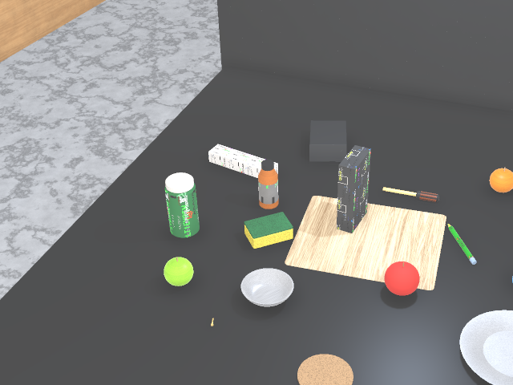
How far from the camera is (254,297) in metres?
1.578

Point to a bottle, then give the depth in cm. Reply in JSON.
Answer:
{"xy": [268, 185], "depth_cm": 178.9}

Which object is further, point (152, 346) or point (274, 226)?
point (274, 226)

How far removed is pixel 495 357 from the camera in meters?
1.423

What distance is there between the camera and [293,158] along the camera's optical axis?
6.585 ft

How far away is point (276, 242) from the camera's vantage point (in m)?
1.721

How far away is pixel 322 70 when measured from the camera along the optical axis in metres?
2.333

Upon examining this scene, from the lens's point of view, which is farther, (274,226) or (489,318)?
(274,226)

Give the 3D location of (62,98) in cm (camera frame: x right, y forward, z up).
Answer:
(-93.3, 364.5, 45.4)

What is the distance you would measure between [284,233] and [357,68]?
773mm

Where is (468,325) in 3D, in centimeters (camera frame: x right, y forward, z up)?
(41.4, 147.7, -25.9)

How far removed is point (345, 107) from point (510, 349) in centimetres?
97.6

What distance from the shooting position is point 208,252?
5.599 feet

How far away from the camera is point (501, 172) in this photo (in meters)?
1.824

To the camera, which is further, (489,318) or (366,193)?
(366,193)

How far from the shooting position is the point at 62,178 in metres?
3.085

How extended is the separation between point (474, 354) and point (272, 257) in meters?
0.484

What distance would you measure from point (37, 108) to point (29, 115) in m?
0.064
